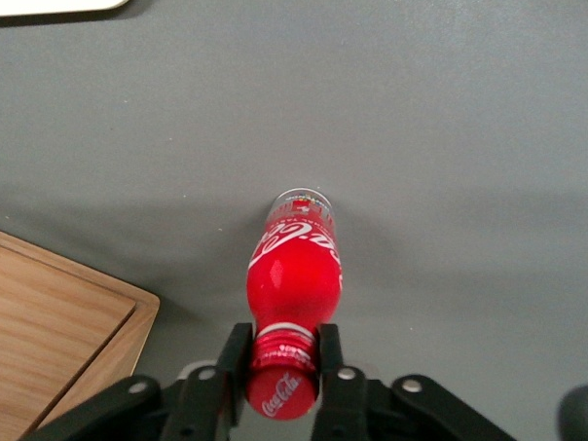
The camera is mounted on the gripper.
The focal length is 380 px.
### As seen in the photo, which lies farther from the camera: the surface at (510,238) or the wooden cabinet seen at (47,318)?
The surface at (510,238)

### Which is closer to the camera if you compare the surface at (531,381) and the surface at (308,8)?
The surface at (308,8)

### depth of the surface at (276,418)
Round it.
13 centimeters

